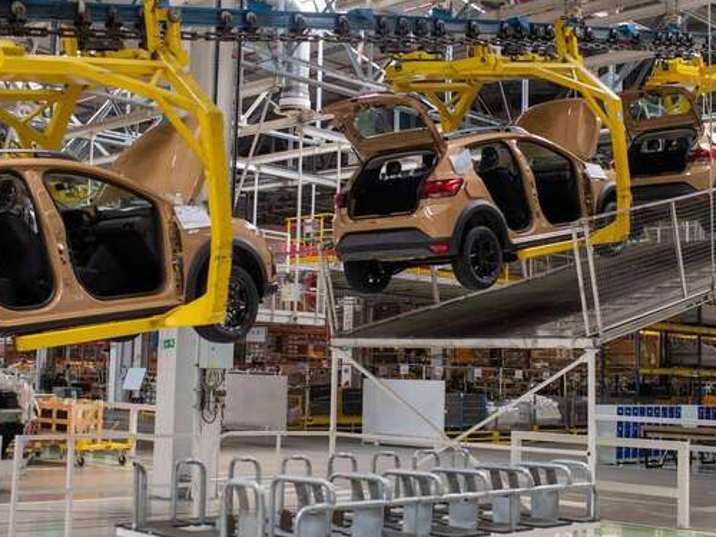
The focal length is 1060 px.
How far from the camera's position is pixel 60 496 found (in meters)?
12.3

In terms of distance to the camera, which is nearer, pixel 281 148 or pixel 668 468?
pixel 668 468

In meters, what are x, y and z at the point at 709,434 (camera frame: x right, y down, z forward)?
(5.83, 2.76, 17.81)

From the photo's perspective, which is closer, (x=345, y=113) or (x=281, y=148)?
(x=345, y=113)

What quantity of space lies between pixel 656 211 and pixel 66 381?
20628 millimetres

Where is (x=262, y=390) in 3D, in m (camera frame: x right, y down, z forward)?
(-1.75, 2.24, 19.44)

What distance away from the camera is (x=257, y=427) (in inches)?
844

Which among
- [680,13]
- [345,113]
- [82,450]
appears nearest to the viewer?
[345,113]

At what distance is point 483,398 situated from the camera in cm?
2263

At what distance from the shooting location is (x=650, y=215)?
1117 centimetres

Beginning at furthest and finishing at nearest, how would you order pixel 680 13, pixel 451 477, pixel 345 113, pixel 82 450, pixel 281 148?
pixel 281 148 > pixel 82 450 > pixel 680 13 > pixel 345 113 > pixel 451 477

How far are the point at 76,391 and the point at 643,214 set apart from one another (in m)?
16.1

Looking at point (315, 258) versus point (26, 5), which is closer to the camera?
point (26, 5)

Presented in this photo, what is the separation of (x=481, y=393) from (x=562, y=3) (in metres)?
13.7

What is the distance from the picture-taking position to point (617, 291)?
10.1 m

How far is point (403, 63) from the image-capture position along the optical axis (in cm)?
971

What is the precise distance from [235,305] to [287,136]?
10658mm

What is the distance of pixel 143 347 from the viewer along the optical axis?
90.4 ft

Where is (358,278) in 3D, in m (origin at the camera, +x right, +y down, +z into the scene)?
(0.01, 0.10, 10.20)

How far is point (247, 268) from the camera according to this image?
8.60 meters

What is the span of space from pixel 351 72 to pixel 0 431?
1024 centimetres

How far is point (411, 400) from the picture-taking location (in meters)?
15.4

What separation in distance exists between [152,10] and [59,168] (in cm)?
154
